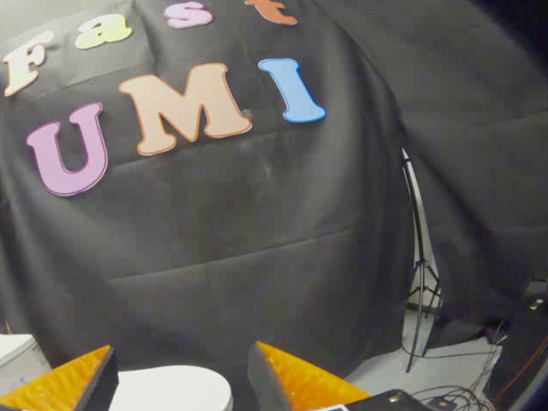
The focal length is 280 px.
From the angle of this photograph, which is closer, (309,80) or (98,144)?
(98,144)

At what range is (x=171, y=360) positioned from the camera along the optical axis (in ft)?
2.40

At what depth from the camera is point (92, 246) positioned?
2.423ft

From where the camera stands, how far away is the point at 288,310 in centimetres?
83.4

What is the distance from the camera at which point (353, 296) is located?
89.9 centimetres

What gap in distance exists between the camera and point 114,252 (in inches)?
29.52

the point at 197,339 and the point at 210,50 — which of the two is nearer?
the point at 197,339

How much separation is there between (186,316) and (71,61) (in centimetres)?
118.8

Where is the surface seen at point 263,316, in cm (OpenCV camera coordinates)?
(-1.8, 38.4, 81.6)

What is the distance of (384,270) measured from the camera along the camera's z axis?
0.99 m

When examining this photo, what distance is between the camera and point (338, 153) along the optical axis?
0.94m

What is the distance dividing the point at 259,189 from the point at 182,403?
690 mm

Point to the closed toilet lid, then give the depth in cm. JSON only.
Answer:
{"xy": [166, 406], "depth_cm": 39.8}

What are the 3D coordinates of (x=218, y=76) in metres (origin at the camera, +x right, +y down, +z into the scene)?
(-0.150, -0.512, 0.880)

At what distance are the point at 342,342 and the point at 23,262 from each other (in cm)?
116.2

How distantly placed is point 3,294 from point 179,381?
64.4 cm

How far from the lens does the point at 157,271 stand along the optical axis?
0.77 metres
